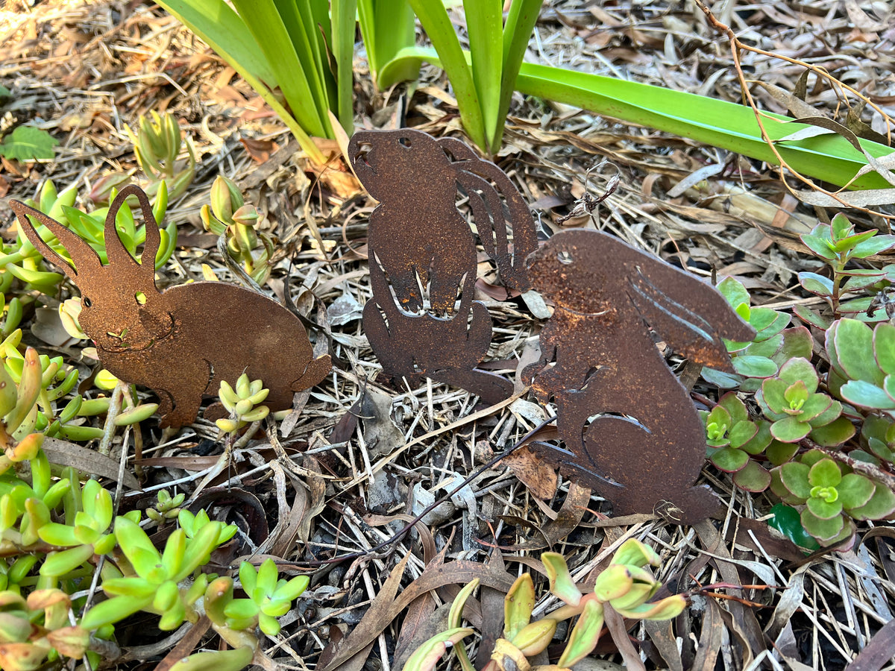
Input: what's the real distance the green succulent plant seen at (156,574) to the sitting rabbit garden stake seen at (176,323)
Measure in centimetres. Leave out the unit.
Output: 15.0
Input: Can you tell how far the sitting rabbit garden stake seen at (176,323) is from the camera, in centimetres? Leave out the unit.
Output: 45.3
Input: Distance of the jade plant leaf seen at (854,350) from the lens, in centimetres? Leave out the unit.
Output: 39.3
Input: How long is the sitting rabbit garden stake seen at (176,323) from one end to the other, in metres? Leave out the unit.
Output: 0.183
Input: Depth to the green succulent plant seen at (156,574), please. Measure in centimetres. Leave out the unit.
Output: 34.9
